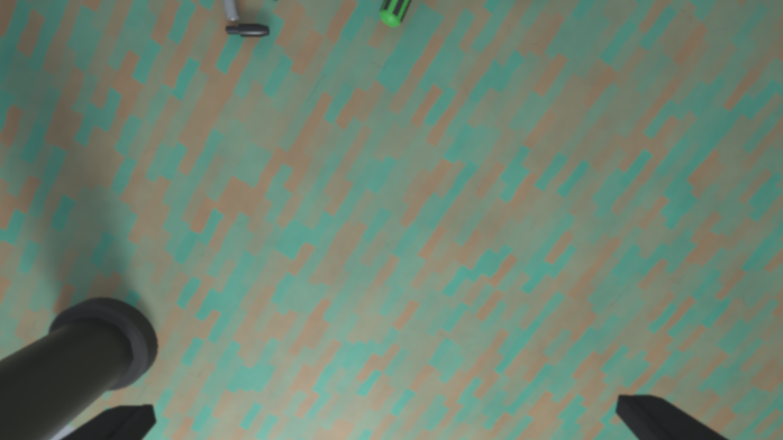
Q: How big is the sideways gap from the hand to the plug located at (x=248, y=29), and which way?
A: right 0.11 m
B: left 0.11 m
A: B
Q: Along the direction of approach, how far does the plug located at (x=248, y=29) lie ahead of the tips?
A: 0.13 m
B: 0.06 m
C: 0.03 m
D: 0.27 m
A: D
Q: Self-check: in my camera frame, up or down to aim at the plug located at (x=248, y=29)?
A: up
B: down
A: A
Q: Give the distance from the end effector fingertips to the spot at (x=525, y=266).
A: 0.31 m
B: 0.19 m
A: A
